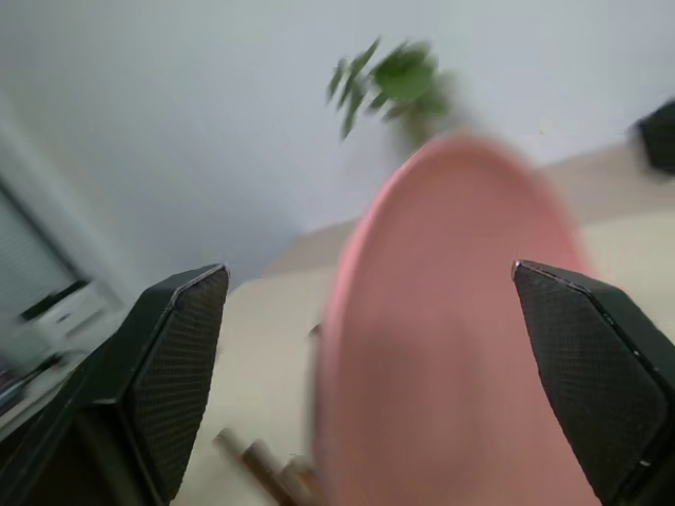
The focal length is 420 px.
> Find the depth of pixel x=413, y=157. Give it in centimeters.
~12.3 centimeters.
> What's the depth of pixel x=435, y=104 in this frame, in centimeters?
~58.5 centimeters.
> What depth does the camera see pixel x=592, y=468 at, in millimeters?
~73 millimeters.
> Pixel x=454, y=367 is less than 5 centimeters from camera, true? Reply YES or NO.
NO.
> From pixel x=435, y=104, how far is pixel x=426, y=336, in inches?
~21.9 inches.
